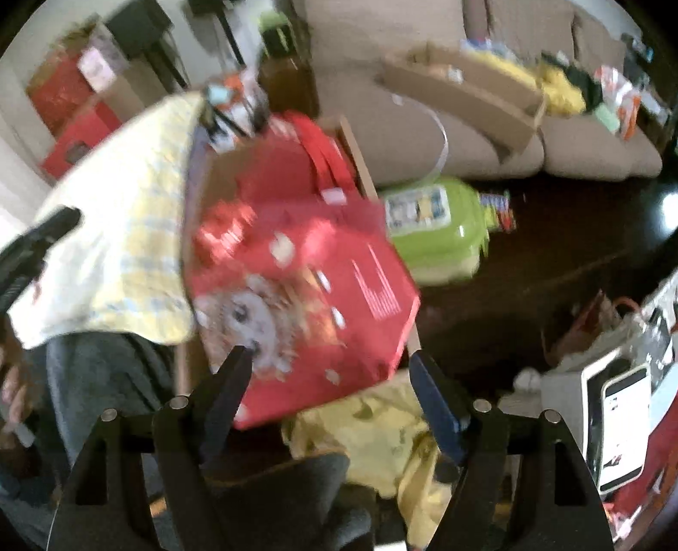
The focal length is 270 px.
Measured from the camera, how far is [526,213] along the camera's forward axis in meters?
0.831

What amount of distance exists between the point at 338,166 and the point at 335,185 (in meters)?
0.025

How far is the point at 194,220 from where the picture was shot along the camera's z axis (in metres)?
0.318

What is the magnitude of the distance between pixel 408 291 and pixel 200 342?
231mm

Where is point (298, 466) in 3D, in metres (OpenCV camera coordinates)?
(-0.067, 0.322, 0.359)

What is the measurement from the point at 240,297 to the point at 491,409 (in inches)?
8.24

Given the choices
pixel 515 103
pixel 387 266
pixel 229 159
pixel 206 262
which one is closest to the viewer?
pixel 387 266

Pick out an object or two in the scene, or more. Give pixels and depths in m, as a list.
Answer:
- green plastic case [436,226]: 0.504 m
- open cardboard box [359,166]: 0.326 m
- shiny red bag [303,295]: 0.219 m

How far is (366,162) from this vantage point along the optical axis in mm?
510

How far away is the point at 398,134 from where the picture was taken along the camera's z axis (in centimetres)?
48.9

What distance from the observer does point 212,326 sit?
0.722 ft

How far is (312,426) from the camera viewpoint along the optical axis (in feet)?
1.809

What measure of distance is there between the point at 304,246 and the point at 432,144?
0.423m

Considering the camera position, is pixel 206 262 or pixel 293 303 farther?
pixel 206 262

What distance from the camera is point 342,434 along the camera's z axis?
0.503 meters

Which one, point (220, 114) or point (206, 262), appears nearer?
point (206, 262)

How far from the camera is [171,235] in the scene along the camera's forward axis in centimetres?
26.1

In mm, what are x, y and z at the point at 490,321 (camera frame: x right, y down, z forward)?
(466, 137, 709)
